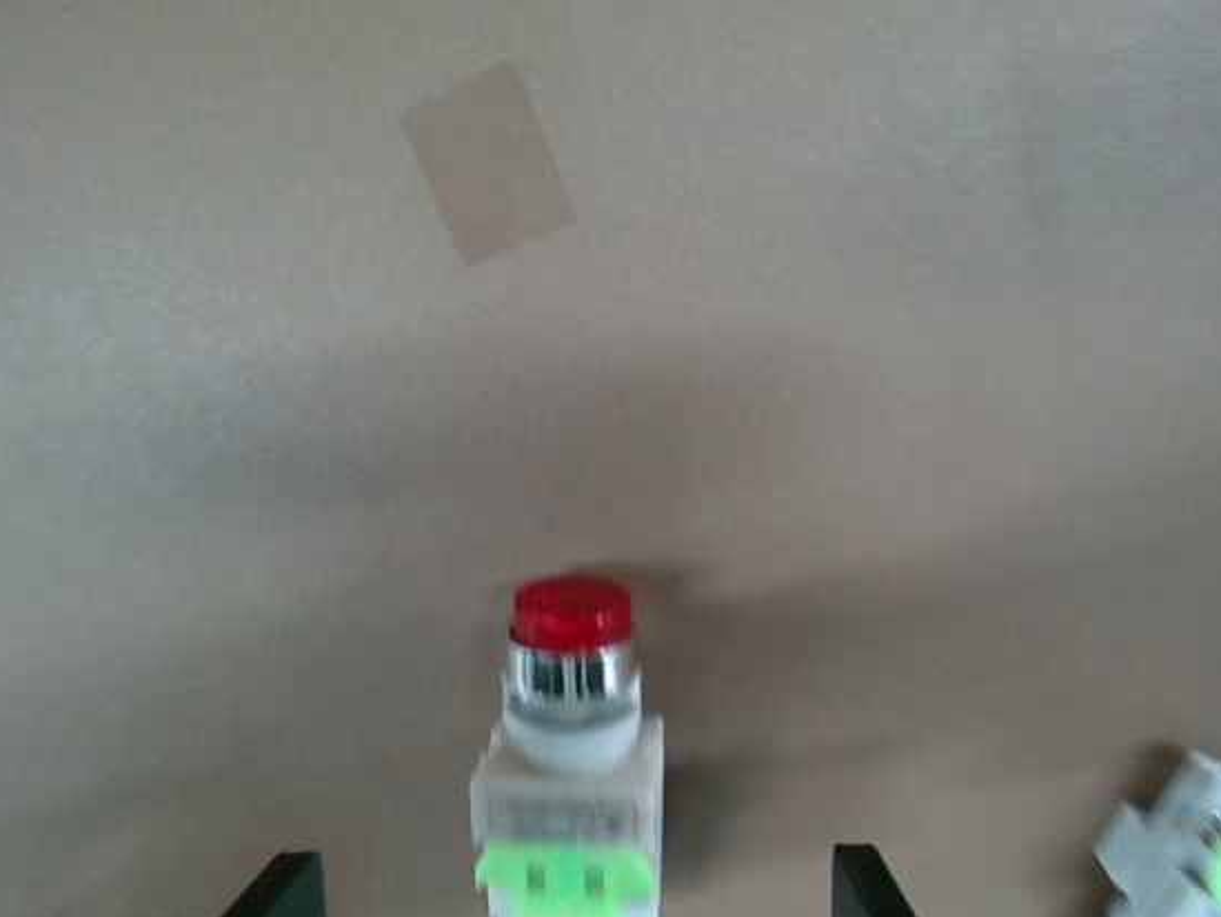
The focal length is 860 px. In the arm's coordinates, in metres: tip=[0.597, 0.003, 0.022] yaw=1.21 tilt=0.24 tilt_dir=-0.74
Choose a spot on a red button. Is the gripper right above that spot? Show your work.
Red button: at (569, 795)
Going straight down, the gripper lands at: (588, 844)
Error right in the picture: about -0.004 m
Error up in the picture: about 0.010 m
Picture right, in the arm's axes = (cos(yaw), sin(yaw)) = (cos(1.21), sin(1.21)) = (0.353, 0.936)
Picture up, in the arm's axes = (-sin(yaw), cos(yaw)) = (-0.936, 0.353)
Move = error right * picture right + error up * picture up = -0.004 * (0.353, 0.936) + 0.010 * (-0.936, 0.353) = (-0.011, 0.000) m
Goal = tip + move = (0.597, 0.003) + (-0.011, 0.000) = (0.586, 0.003) m
Length of the move = sqrt((-0.011)^2 + 0.000^2) = 0.011 m
Lined up (within 0.02 m)? 0.011 < 0.02, so yes
